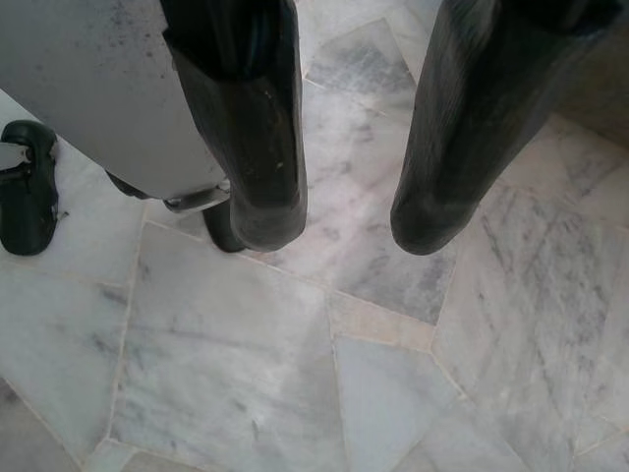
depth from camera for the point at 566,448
Somewhere near 672 mm.
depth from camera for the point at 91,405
Somewhere near 556 mm.
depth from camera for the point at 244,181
Somewhere near 69 mm.
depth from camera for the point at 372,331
Somewhere near 631 mm.
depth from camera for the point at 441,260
Somewhere near 662 mm.
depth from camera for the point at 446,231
Somewhere near 90 mm.
